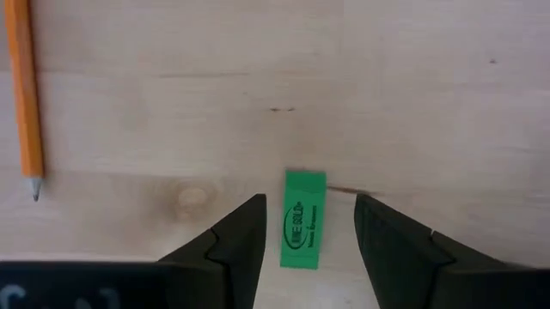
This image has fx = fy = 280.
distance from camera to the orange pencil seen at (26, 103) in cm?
12.8
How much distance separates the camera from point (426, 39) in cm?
11.7
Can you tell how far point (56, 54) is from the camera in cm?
12.6
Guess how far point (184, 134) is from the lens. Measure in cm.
13.3
